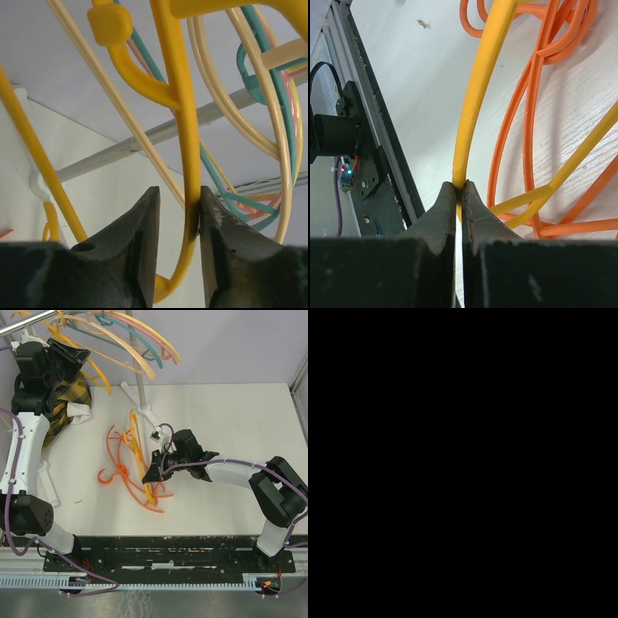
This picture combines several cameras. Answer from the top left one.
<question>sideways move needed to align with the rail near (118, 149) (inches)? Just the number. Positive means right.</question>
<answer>-3.5</answer>
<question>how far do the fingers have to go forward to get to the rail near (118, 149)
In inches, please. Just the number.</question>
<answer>7.0</answer>
